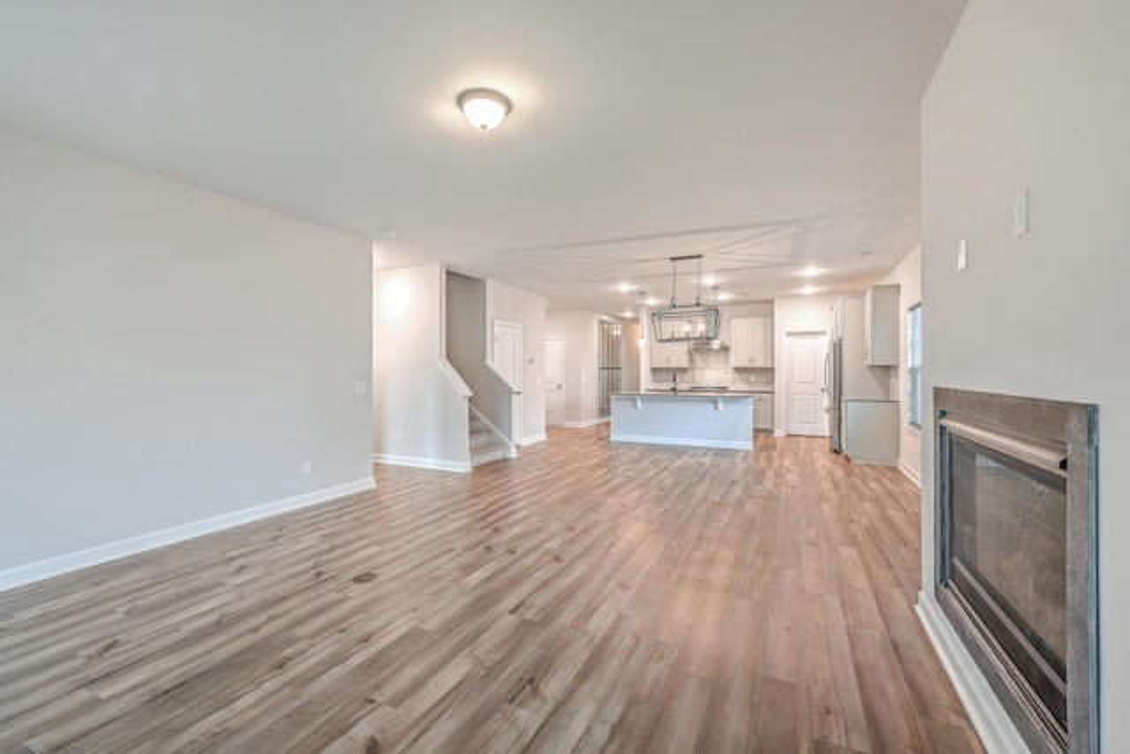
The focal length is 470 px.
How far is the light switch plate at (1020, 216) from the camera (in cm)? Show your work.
Edges: (1021, 191), (1021, 236)
Actual size ≈ 13.5 cm
Apparent size = 236 - 191 = 45 px
Depth = focal length * actual size / apparent size = 470 * 13.5 / 45 = 141.0 cm
